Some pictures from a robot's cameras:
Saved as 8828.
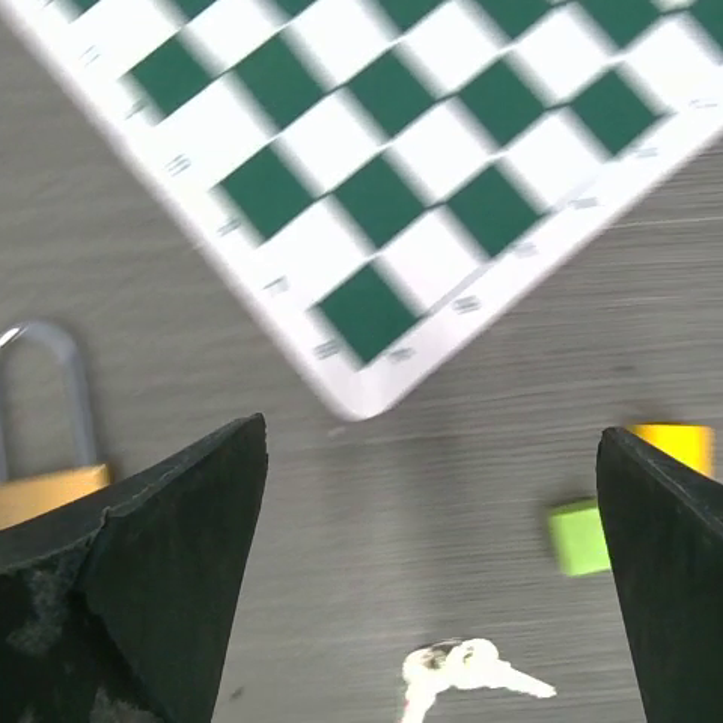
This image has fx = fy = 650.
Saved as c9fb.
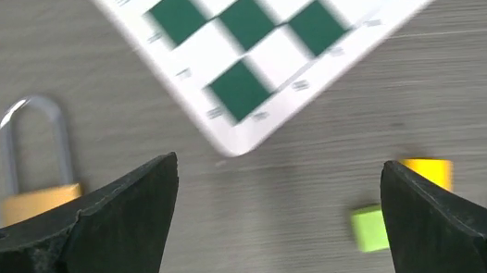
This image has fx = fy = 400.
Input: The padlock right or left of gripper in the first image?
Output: left
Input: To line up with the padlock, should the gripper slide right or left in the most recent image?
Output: left
